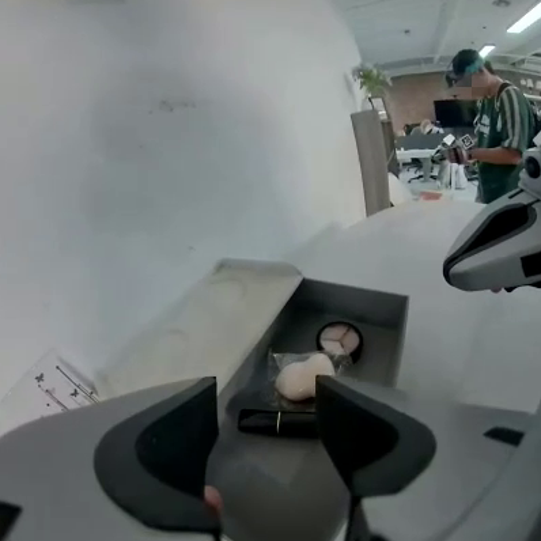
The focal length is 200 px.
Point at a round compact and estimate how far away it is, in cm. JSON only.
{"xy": [339, 337], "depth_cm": 21.2}
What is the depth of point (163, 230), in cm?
23.9
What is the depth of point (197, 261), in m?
0.285
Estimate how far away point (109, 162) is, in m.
0.173
